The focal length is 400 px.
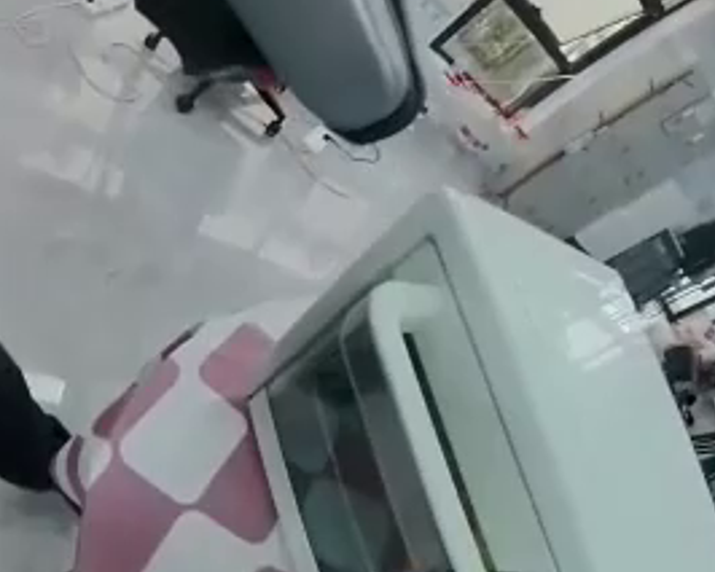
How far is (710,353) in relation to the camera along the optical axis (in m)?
2.943

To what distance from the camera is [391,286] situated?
6.35 inches

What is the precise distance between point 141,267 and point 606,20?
11.757 feet

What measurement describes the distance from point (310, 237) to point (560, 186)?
7.364 feet

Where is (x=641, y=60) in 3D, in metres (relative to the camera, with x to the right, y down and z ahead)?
(1.952, -1.816, 2.437)

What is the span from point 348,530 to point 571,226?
3579mm

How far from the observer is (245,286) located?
4.587 feet

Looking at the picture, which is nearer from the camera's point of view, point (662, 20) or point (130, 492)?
point (130, 492)

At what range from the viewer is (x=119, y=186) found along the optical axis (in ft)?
4.283

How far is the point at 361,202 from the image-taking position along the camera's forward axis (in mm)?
2085

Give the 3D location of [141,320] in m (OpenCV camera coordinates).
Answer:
(-0.598, 0.078, 1.116)

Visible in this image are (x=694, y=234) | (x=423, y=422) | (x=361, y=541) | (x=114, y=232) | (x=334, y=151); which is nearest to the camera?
(x=423, y=422)

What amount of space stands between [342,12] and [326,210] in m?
1.821

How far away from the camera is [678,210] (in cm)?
303.8

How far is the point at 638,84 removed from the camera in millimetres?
2401

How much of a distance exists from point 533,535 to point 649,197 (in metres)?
3.878

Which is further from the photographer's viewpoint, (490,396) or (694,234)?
(694,234)

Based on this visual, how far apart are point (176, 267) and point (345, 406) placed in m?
1.159

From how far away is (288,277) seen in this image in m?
1.531

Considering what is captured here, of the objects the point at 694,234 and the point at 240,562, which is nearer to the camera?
the point at 240,562

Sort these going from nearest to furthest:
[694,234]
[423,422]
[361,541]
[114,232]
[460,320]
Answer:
[423,422] → [460,320] → [361,541] → [114,232] → [694,234]

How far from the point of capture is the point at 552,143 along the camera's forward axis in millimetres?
2854

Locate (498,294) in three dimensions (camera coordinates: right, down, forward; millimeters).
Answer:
(57, 2, 159)
